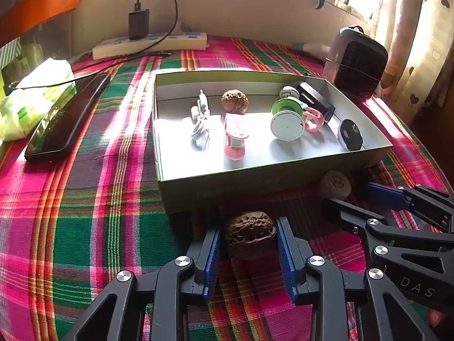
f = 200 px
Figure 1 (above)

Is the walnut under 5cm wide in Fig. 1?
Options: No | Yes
Yes

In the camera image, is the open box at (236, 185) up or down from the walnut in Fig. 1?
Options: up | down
up

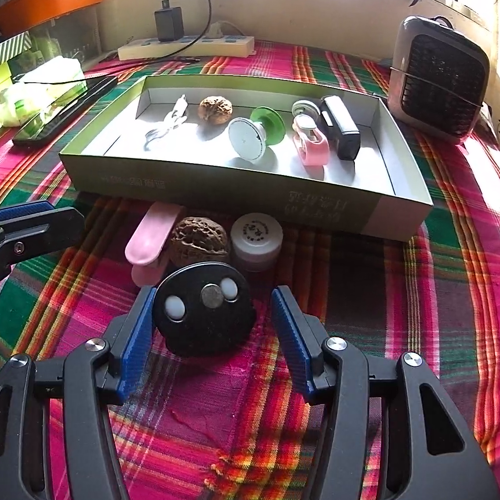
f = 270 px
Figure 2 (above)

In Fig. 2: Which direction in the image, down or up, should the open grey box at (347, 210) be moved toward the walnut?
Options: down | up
up

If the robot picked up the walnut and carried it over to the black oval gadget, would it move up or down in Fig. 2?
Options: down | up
down

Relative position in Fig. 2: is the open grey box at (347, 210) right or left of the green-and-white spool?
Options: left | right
right

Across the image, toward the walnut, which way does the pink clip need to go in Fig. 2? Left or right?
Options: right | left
left

